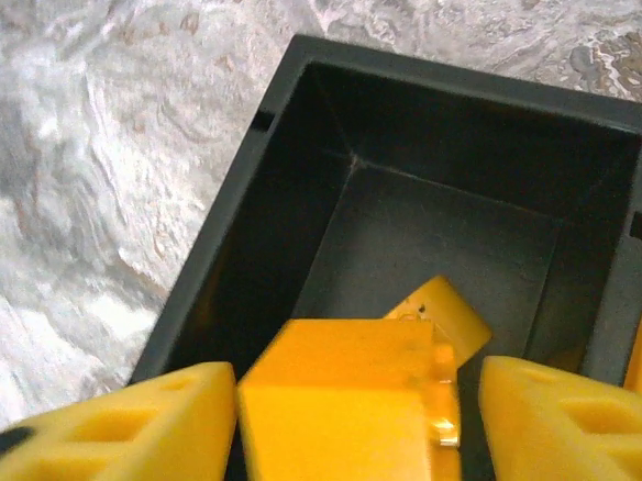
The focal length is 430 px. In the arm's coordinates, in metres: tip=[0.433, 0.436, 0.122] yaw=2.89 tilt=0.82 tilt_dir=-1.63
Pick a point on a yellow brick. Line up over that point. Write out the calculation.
Yellow brick: at (331, 394)
Where the gripper would land: (358, 380)
Offset right in the picture ~ -0.004 m
Offset up in the picture ~ -0.003 m
Picture right, in the arm's axes = (cos(yaw), sin(yaw)) = (cos(2.89), sin(2.89)) = (-0.969, 0.249)
Picture up, in the arm's axes = (-sin(yaw), cos(yaw)) = (-0.249, -0.969)
Move = offset right * picture right + offset up * picture up = -0.004 * (-0.969, 0.249) + (-0.003) * (-0.249, -0.969) = (0.005, 0.002) m
Goal = tip + move = (0.433, 0.436) + (0.005, 0.002) = (0.438, 0.438) m
Length of the move = sqrt(0.005**2 + 0.002**2) = 0.005 m
Already lined up (within 0.02 m)? 0.005 < 0.02, so yes
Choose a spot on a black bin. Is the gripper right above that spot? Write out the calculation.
Black bin: at (484, 90)
Where the gripper would land: (358, 380)
Offset right in the picture ~ 0.038 m
Offset up in the picture ~ 0.079 m
Picture right, in the arm's axes = (cos(yaw), sin(yaw)) = (cos(2.89), sin(2.89)) = (-0.969, 0.249)
Picture up, in the arm's axes = (-sin(yaw), cos(yaw)) = (-0.249, -0.969)
Move = offset right * picture right + offset up * picture up = 0.038 * (-0.969, 0.249) + 0.079 * (-0.249, -0.969) = (-0.056, -0.067) m
Goal = tip + move = (0.433, 0.436) + (-0.056, -0.067) = (0.377, 0.369) m
Length of the move = sqrt((-0.056)**2 + (-0.067)**2) = 0.087 m
Lined up (within 0.02 m)? 0.087 >= 0.02, so no
